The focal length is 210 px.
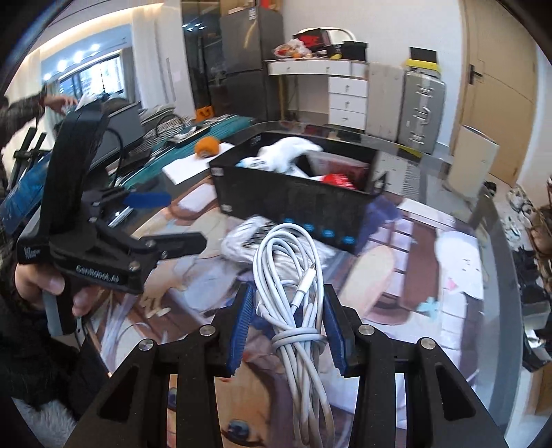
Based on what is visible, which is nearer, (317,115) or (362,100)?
(362,100)

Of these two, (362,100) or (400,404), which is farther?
(362,100)

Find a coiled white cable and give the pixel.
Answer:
[293, 269]

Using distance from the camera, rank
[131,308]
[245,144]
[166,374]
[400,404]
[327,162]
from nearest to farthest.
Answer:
[166,374]
[400,404]
[131,308]
[327,162]
[245,144]

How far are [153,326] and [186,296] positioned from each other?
0.046 metres

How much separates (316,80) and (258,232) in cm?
235.9

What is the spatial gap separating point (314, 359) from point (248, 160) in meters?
0.203

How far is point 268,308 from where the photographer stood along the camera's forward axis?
0.324 feet

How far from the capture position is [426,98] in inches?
41.79

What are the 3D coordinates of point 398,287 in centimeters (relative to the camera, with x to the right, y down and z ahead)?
(10.7, 4.6, 17.8)

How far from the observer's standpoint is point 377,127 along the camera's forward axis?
1502mm

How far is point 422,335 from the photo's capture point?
142 millimetres

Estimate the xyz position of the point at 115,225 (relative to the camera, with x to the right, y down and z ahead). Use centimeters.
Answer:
(-28.3, -2.2, 26.6)

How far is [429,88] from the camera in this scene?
3.247 feet

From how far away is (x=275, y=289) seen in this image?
0.335ft

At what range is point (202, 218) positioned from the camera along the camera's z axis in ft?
0.863

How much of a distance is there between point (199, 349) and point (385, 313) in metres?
0.154

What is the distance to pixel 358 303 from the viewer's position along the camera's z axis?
0.171 m
